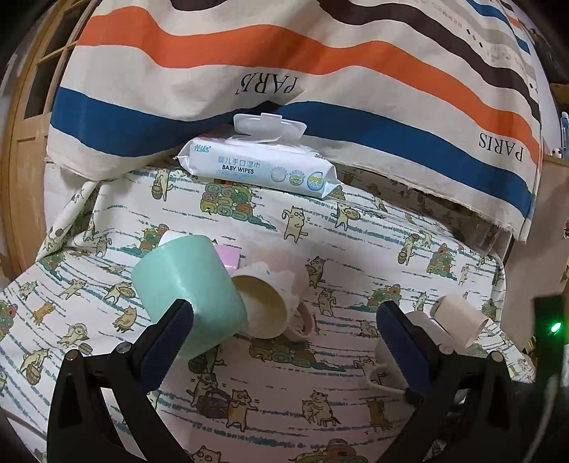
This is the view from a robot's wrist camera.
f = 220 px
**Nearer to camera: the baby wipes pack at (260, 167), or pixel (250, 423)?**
Pixel (250, 423) is closer to the camera.

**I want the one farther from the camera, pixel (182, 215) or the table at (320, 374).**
Pixel (182, 215) is the farther one.

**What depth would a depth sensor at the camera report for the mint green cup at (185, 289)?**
I'd say 6.0 inches.

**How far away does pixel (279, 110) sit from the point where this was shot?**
12.2 inches or so.

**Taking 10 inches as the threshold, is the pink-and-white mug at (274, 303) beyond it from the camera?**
No

